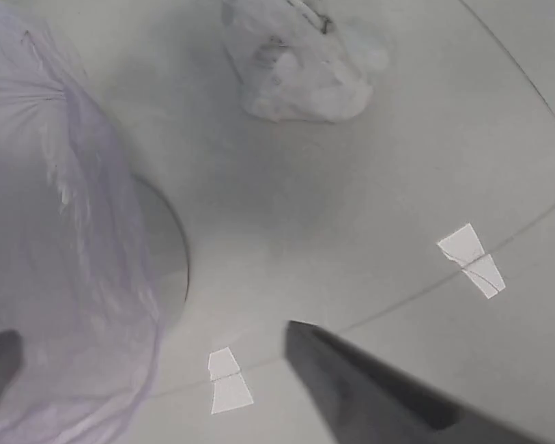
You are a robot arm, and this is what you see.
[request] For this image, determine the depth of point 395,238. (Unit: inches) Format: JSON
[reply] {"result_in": 10.2}
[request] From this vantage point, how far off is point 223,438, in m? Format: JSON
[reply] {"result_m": 0.295}
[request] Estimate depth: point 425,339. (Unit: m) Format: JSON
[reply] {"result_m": 0.255}
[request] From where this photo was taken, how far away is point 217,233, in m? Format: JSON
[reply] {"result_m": 0.293}
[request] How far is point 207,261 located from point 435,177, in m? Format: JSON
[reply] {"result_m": 0.185}
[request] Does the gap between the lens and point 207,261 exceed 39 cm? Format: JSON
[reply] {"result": false}
